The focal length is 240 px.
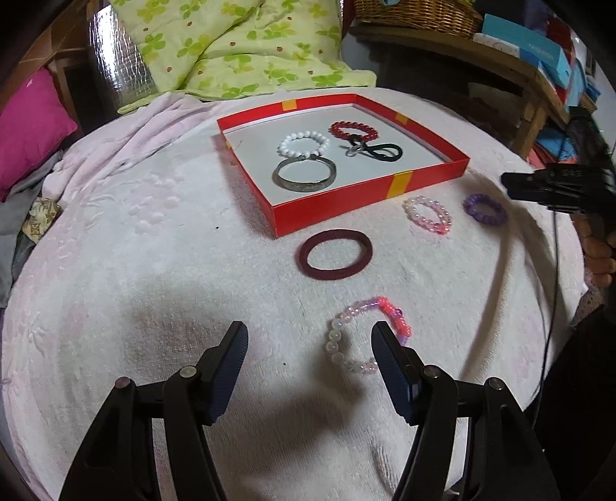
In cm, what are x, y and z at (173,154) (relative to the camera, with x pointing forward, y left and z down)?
(31.3, 22.1, -18.2)

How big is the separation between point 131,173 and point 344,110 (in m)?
0.394

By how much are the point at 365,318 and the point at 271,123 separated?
32.4cm

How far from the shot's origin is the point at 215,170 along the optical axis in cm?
26.2

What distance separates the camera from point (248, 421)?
113 mm

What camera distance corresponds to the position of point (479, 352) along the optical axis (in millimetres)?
129

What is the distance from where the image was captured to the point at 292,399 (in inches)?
4.78

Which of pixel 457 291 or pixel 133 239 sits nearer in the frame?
pixel 457 291

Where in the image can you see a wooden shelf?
(501, 58)

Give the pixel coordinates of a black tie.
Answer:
[379, 151]

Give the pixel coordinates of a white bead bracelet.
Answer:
(304, 143)

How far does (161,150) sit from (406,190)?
1.479ft

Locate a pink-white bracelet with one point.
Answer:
(364, 335)

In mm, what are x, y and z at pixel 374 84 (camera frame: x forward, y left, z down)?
(579, -216, -579)

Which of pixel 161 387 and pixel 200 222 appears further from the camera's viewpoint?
pixel 200 222

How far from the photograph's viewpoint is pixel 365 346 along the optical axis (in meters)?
0.140

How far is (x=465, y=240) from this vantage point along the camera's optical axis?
18.6 centimetres

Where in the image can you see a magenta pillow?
(31,123)

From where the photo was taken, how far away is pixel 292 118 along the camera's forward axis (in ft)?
1.088

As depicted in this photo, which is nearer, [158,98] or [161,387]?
[161,387]

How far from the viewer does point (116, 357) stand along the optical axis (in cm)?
12.7

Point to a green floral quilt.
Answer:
(239, 42)

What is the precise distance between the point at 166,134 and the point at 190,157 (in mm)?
190
